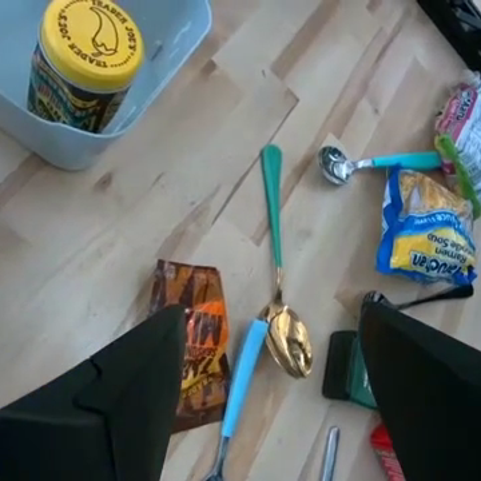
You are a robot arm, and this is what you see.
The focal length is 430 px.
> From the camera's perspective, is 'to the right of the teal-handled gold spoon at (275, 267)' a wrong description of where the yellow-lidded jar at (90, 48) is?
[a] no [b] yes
b
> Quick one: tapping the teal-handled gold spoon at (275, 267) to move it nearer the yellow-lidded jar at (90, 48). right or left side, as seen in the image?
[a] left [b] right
b
